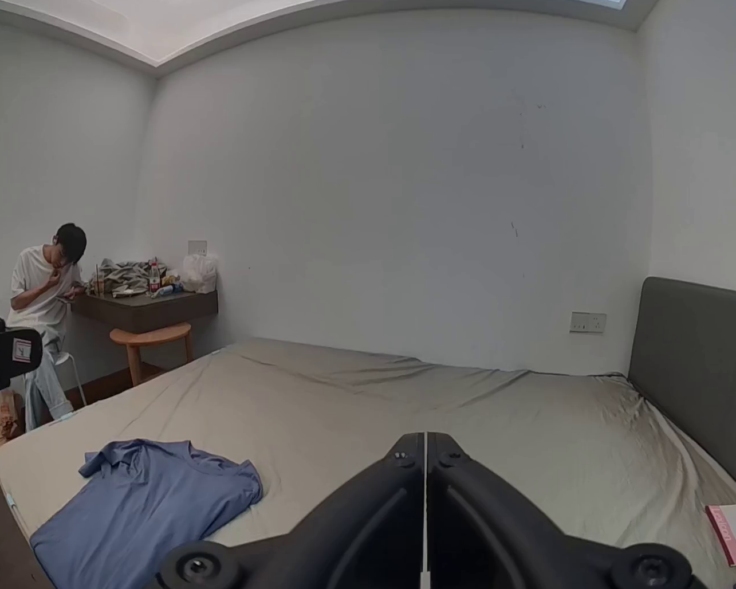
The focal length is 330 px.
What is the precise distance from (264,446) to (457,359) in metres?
0.960

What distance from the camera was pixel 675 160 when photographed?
2.795 ft

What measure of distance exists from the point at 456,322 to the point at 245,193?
4.389 feet

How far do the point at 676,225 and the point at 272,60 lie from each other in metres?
2.289

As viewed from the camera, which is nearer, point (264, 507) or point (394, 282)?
point (264, 507)

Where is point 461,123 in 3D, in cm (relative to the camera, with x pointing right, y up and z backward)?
(40.2, 79.0, -132.0)

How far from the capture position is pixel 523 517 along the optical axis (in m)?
0.056

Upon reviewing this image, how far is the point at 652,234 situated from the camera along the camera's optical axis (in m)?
1.082

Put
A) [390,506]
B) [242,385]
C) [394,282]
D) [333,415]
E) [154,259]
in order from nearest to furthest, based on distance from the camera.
[390,506], [333,415], [242,385], [394,282], [154,259]

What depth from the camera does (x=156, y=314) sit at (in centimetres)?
143.9

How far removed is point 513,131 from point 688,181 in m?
0.798

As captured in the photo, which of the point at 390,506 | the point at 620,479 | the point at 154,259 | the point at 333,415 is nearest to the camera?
the point at 390,506

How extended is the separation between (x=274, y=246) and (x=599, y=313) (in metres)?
1.658

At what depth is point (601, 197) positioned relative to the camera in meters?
1.154

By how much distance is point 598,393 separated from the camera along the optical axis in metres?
1.057

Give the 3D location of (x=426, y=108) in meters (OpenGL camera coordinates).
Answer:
(0.249, 0.880, -1.362)

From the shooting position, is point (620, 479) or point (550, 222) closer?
point (620, 479)

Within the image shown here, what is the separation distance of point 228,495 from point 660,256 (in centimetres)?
172.1

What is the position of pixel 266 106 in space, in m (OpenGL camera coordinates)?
(-0.621, 1.066, -1.646)

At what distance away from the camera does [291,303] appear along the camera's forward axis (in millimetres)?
1704

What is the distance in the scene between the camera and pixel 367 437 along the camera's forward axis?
2.862ft

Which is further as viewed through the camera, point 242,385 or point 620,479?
point 242,385

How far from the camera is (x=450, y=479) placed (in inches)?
3.04
